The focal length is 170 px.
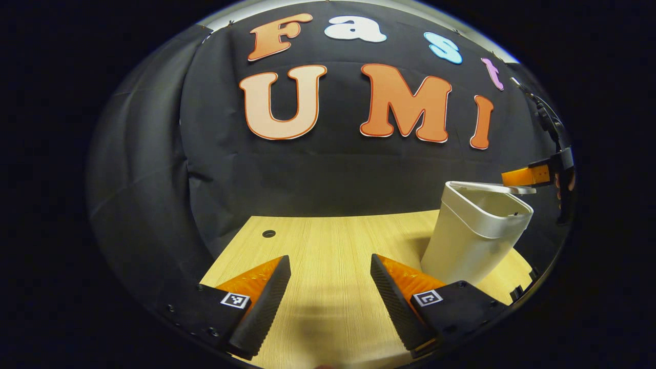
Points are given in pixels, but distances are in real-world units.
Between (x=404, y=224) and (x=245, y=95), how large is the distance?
855 millimetres

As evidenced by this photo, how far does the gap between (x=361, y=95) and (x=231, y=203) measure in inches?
26.38

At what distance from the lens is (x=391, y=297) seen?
8.0 centimetres

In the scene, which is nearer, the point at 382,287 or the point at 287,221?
the point at 382,287

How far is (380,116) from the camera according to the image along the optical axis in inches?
19.05

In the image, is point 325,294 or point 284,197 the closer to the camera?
point 325,294

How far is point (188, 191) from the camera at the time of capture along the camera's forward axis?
15.69 inches

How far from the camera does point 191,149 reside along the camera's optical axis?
389 mm

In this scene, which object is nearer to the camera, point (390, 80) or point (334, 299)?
point (334, 299)

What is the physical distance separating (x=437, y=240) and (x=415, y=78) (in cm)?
60.1

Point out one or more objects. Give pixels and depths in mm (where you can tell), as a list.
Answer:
- small white plastic garbage bin [472, 241]
- light wooden table [328, 241]: 569 mm

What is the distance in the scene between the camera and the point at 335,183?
62.1 centimetres

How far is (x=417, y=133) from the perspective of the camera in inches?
20.02

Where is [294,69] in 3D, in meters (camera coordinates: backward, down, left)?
(-0.394, -0.434, 0.109)

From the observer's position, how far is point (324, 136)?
523mm

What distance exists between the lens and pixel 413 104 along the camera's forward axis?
45.0 centimetres

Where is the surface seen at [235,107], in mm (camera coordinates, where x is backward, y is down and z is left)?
(-455, -324, 337)

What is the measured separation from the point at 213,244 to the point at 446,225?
765 millimetres
